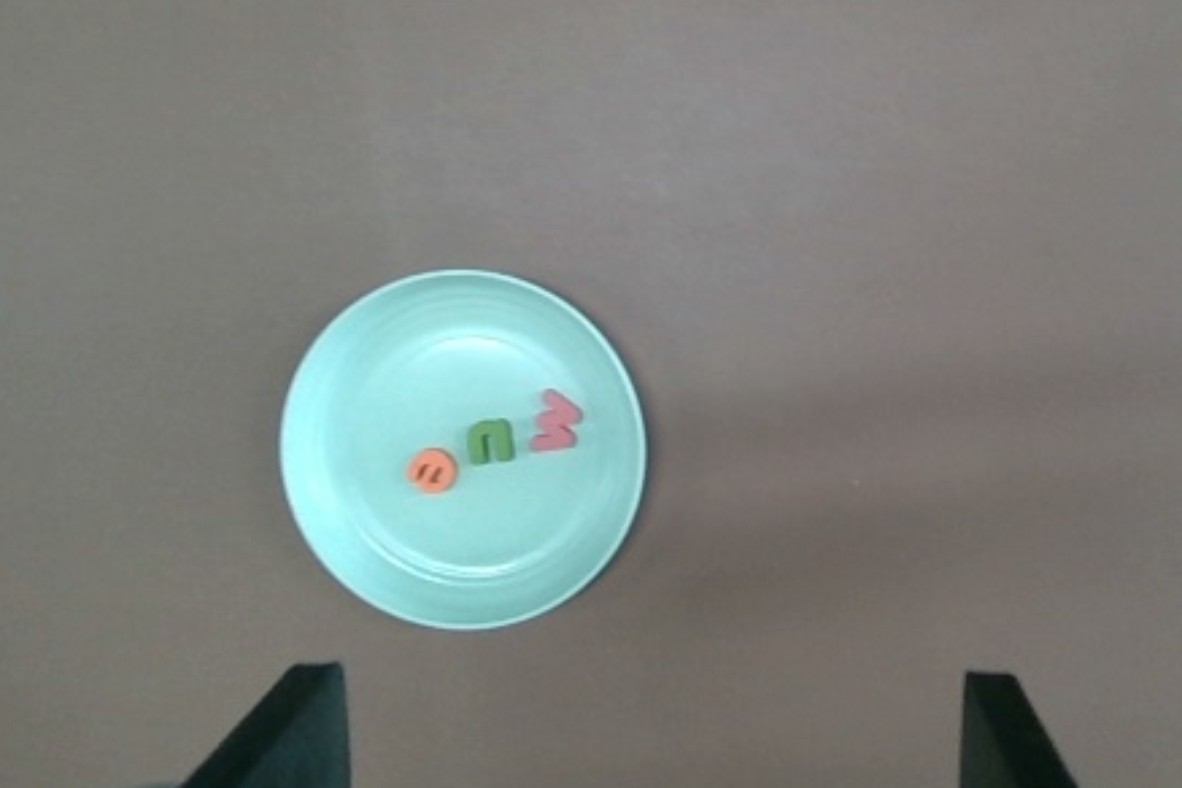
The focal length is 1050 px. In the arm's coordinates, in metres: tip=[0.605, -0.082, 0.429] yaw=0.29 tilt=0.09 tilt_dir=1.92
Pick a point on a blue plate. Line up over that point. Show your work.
Blue plate: at (465, 441)
Going straight down, the gripper lands at: (711, 394)
Offset right in the picture ~ -0.139 m
Offset up in the picture ~ -0.024 m
Picture right, in the arm's axes = (cos(yaw), sin(yaw)) = (cos(0.29), sin(0.29)) = (0.958, 0.286)
Picture up, in the arm's axes = (-sin(yaw), cos(yaw)) = (-0.286, 0.958)
Move = offset right * picture right + offset up * picture up = -0.139 * (0.958, 0.286) + (-0.024) * (-0.286, 0.958) = (-0.126, -0.063) m
Goal = tip + move = (0.605, -0.082) + (-0.126, -0.063) = (0.479, -0.145) m
Distance to move = sqrt((-0.126)**2 + (-0.063)**2) = 0.141 m
Lined up before moving (within 0.02 m)? 0.141 >= 0.02, so no
